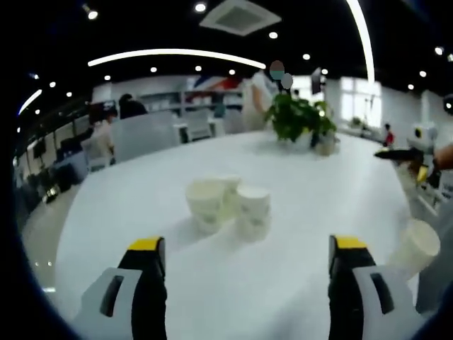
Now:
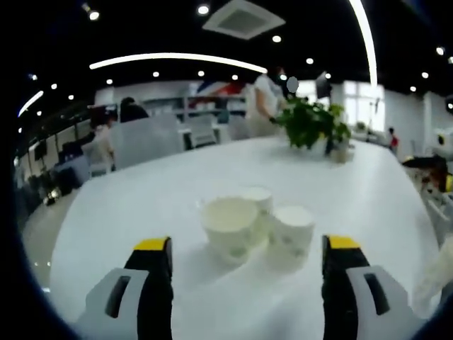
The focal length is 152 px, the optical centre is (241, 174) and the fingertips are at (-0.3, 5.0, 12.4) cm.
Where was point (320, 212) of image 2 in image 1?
[302, 204]
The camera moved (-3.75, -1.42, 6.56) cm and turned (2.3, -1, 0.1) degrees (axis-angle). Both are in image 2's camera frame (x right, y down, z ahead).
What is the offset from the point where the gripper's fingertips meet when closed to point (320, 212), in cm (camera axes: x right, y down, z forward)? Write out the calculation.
Match in image 1: (302, 204)
Lens distortion: too large to triangulate
Depth ~ 29.3 cm
Right of the camera ~ 17.3 cm
Down from the camera ~ 8.5 cm
Offset = (right, down, depth) - fingertips = (17.3, 8.5, 29.3) - (-0.3, 5.0, 12.4) = (17.6, 3.5, 16.9) cm
Between the fingers? no
